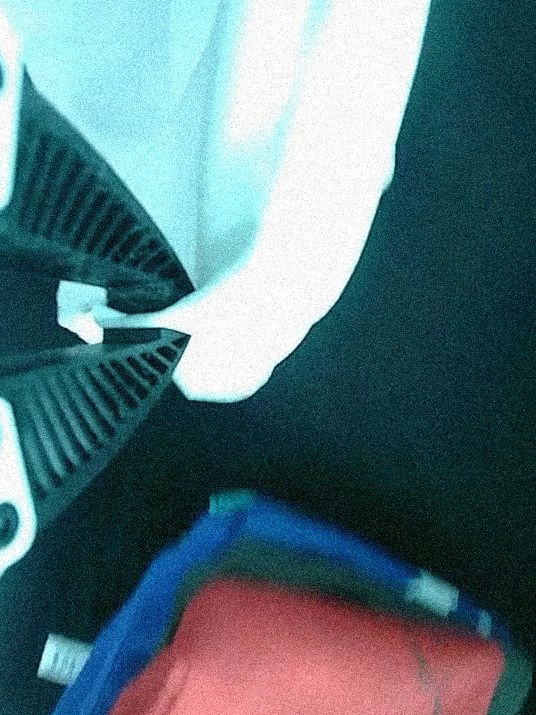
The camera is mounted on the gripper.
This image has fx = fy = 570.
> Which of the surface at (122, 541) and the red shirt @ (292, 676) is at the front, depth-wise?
The red shirt @ (292, 676)
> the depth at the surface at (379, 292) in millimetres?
238 mm
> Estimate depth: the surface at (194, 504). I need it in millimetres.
248 mm
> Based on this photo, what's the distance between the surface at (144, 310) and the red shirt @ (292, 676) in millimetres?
114 mm
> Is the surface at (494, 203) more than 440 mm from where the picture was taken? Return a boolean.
False
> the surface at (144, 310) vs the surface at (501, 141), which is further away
The surface at (501, 141)
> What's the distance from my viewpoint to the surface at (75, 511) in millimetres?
244 mm
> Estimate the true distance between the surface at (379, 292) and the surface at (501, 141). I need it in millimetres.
76 mm
